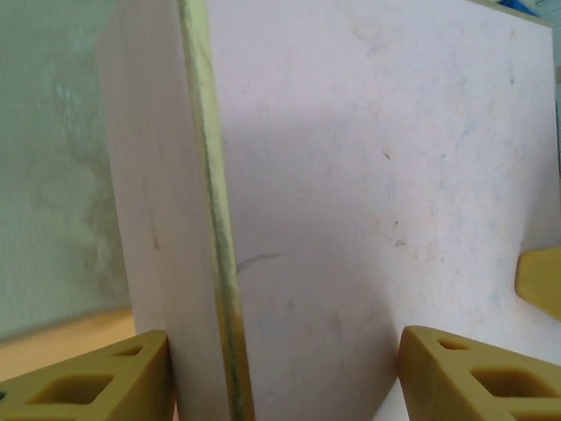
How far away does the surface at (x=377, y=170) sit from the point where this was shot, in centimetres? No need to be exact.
8 cm.
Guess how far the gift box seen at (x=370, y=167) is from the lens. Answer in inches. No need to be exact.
3 in.
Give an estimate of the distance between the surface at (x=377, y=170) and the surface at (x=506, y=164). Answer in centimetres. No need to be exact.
6 cm.
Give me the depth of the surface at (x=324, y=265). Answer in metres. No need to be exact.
0.08 m.
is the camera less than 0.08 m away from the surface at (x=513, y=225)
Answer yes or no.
No.
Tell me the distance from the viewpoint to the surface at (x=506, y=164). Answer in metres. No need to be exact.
0.12 m.
